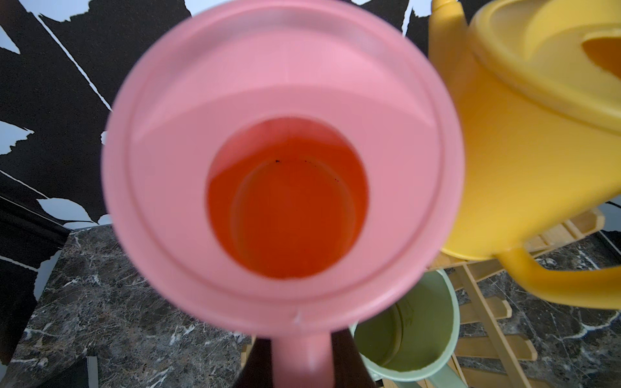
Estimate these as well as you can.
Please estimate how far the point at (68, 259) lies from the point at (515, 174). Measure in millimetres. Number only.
730
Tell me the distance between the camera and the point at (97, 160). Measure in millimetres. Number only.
376
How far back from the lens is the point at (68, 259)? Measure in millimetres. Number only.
472
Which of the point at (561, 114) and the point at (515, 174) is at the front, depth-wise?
point at (561, 114)
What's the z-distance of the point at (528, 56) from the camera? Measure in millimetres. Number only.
80
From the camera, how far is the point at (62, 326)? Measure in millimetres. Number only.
402
